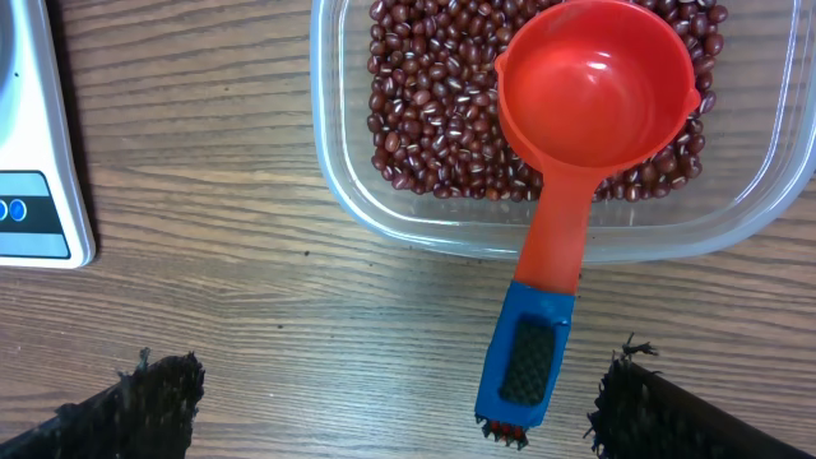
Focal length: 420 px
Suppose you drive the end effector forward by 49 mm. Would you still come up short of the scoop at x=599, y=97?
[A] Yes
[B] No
[A] Yes
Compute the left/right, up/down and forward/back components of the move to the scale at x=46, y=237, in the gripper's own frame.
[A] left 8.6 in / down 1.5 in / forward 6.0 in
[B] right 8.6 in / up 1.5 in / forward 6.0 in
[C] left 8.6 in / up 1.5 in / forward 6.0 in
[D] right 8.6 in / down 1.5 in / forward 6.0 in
[A] left 8.6 in / down 1.5 in / forward 6.0 in
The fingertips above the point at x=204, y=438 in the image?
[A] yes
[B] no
[A] yes
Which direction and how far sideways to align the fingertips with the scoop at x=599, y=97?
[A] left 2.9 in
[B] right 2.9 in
[B] right 2.9 in
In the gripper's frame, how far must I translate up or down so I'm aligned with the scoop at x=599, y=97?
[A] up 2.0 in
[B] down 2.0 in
[A] up 2.0 in
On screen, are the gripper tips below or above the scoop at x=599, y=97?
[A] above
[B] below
[B] below
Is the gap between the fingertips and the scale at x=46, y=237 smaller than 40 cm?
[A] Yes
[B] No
[A] Yes
